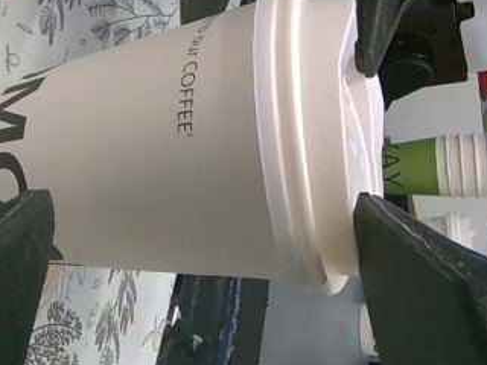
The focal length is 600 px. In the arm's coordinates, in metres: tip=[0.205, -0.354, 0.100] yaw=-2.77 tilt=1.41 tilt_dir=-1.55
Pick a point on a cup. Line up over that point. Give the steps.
Cup: at (174, 157)
Where the gripper would land: (159, 207)
Gap right in the picture ≈ -0.012 m (measured parallel to the ground, though from here the point appears right of the landing spot)
Gap up in the picture ≈ 0.009 m
Picture right, in the arm's axes = (cos(yaw), sin(yaw)) = (cos(-2.77), sin(-2.77)) = (-0.932, -0.363)
Picture up, in the arm's axes = (-sin(yaw), cos(yaw)) = (0.363, -0.932)
Move = gap right × picture right + gap up × picture up = -0.012 × (-0.932, -0.363) + 0.009 × (0.363, -0.932) = (0.014, -0.004) m
New position = tip + move = (0.205, -0.354) + (0.014, -0.004) = (0.219, -0.358) m
Length of the move = √(0.014² + (-0.004)²) = 0.015 m
Lined up to begin with (within 0.02 m)? 0.015 < 0.02, so yes
